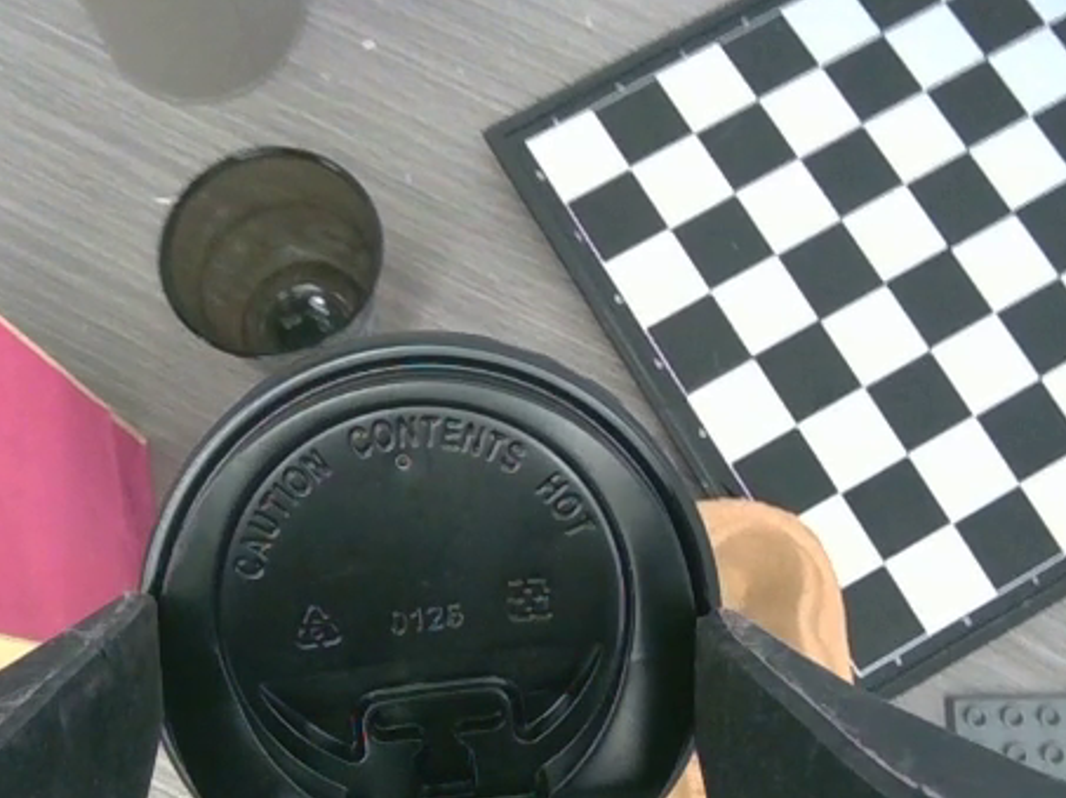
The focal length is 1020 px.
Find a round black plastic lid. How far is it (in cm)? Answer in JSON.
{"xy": [429, 580], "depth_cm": 14.2}
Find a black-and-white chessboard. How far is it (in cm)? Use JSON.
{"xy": [991, 309], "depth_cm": 46.2}
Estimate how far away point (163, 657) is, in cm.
14.2
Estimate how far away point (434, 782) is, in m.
0.142
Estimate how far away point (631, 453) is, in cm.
14.5
